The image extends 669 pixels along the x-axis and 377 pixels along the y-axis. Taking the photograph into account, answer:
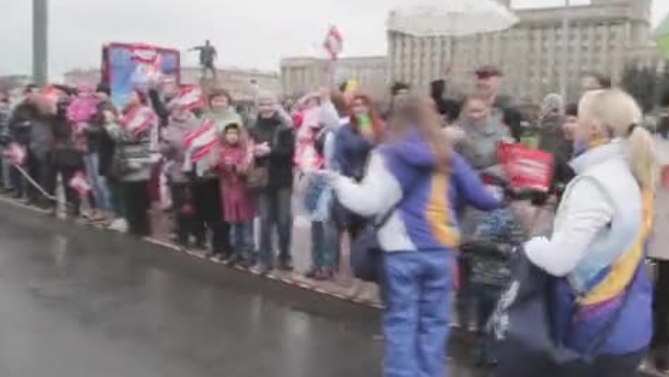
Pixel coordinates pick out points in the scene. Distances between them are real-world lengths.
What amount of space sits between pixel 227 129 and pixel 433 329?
414 cm

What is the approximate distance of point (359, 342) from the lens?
580 centimetres

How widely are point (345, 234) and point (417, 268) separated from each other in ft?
15.3

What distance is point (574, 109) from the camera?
19.6ft

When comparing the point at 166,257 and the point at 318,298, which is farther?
the point at 166,257

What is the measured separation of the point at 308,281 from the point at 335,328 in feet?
4.04

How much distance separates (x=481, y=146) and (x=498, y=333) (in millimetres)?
2567

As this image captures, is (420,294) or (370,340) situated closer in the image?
(420,294)

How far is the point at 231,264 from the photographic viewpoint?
7.96 meters

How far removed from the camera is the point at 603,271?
2.85 metres

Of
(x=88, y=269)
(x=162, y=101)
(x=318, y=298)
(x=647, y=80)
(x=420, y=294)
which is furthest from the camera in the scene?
(x=647, y=80)

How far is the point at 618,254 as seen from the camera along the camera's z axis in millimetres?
2848

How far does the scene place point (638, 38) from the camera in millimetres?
53830

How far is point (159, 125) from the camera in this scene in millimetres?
9602

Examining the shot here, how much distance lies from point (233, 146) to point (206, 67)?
10793 mm

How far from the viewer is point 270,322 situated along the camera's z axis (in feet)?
20.7

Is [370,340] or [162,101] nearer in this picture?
[370,340]

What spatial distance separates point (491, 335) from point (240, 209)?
508cm

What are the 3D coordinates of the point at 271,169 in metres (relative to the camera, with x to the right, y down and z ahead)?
(-0.61, -0.19, 7.57)

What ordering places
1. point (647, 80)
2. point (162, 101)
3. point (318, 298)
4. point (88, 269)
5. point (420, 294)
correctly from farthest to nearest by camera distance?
point (647, 80) → point (162, 101) → point (88, 269) → point (318, 298) → point (420, 294)

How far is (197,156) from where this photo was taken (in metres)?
8.22

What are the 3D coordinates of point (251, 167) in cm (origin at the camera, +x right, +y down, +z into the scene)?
(-81, -20, 763)

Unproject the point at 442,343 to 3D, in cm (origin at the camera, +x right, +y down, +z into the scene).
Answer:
(60, 85, 430)
